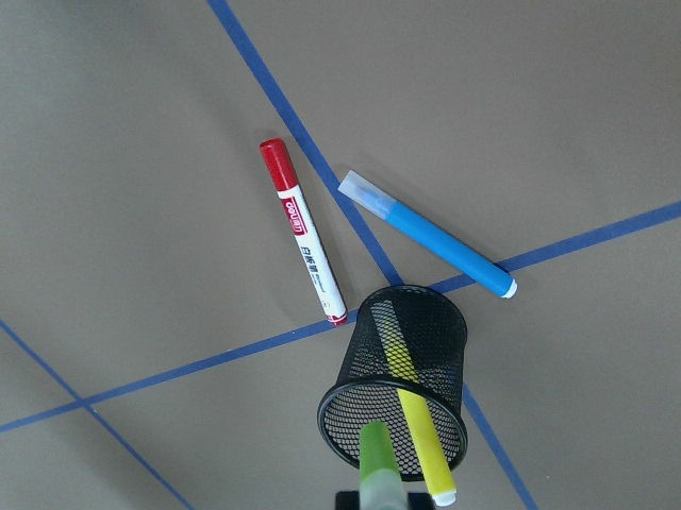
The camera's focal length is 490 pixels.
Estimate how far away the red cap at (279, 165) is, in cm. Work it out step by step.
Real size ≈ 3.2 cm
Endpoints: (270, 140), (287, 188)
Apparent size = √((287 - 270)² + (188 - 140)²) = 51 px
Depth = focal length × real size / apparent size = 490 × 3.2 / 51 = 30.7 cm
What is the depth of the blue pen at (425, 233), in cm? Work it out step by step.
Real size ≈ 13.2 cm
Endpoints: (344, 179), (514, 292)
Apparent size = √((514 - 344)² + (292 - 179)²) = 204 px
Depth = focal length × real size / apparent size = 490 × 13.2 / 204 = 31.7 cm
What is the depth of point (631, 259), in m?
0.299
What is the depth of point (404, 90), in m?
0.278
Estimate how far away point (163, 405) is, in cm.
50.2
